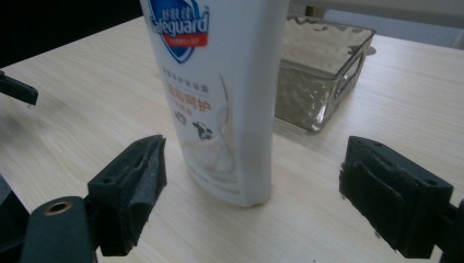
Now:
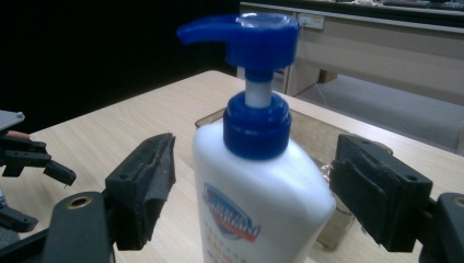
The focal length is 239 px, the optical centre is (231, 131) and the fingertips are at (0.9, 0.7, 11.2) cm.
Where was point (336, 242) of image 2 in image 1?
[319, 127]
